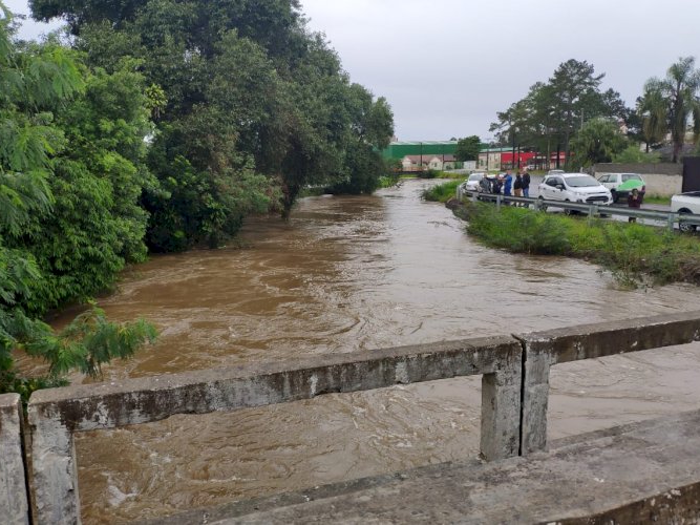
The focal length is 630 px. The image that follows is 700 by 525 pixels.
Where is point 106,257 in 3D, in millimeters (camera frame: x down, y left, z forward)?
(-91, 4697, 12105)

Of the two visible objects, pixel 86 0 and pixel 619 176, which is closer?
pixel 86 0

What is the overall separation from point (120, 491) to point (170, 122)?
16.0 meters

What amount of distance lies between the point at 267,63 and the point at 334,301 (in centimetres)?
1099

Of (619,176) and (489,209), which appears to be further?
(619,176)

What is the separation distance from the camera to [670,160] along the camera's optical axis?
157 ft

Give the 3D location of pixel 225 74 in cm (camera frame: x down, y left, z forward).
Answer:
(-594, 394, 1977)

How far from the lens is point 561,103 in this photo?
66.4 meters

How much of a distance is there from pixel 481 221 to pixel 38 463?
21167 millimetres

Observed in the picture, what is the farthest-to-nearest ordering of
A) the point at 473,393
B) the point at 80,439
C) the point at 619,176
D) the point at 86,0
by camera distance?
the point at 619,176, the point at 86,0, the point at 473,393, the point at 80,439

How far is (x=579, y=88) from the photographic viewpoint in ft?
215

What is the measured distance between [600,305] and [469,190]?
2388 centimetres

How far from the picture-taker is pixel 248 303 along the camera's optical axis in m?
12.4

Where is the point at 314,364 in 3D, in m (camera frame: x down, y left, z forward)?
(0.49, 0.17, 2.99)

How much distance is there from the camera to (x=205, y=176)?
18.8 m

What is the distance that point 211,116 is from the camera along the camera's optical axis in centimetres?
1889

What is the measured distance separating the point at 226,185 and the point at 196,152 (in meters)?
1.42

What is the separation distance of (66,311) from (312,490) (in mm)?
10423

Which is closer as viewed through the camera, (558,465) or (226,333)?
(558,465)

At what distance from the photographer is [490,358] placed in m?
3.17

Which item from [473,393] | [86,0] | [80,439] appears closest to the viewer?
[80,439]

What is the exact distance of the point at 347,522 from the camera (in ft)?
8.95

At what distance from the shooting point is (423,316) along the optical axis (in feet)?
37.0
